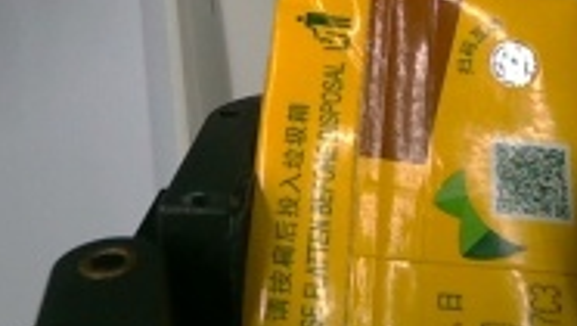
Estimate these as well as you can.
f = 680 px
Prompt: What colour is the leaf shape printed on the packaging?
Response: The leaf shape is green.

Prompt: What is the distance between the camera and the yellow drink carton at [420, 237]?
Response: Close to 8.2 centimeters.

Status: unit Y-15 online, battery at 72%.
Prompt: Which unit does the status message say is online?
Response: The unit online is Y-15.

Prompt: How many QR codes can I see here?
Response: One

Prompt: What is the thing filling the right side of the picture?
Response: A drink carton

